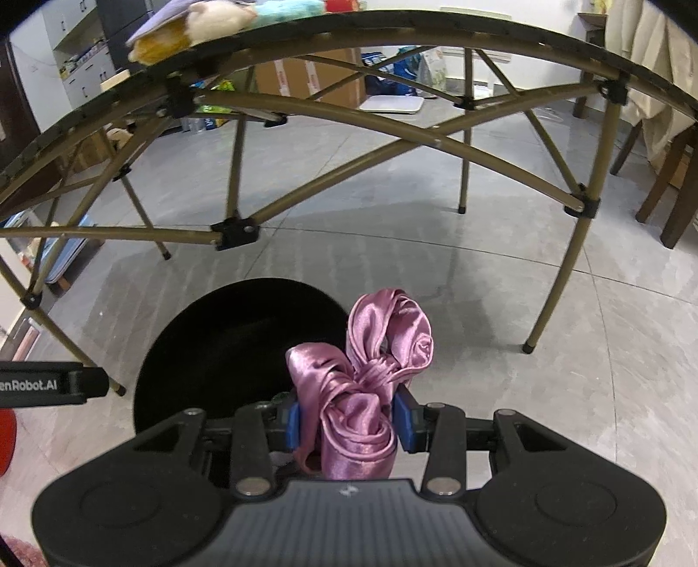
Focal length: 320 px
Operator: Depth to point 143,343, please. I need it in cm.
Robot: 64.5
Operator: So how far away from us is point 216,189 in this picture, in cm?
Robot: 104.7
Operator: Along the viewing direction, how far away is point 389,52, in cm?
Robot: 148.8
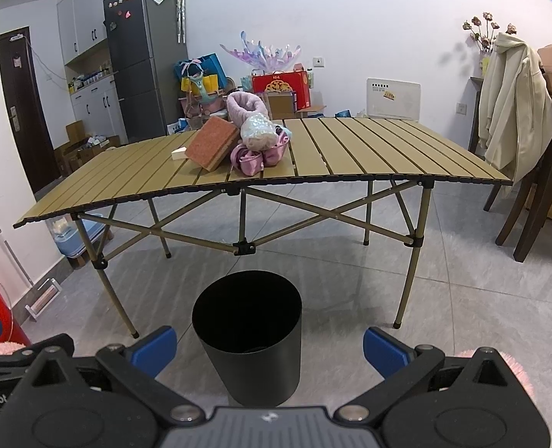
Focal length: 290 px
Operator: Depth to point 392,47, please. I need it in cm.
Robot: 183.6
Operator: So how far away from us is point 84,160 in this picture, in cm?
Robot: 270.3
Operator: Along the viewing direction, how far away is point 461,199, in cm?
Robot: 144.7
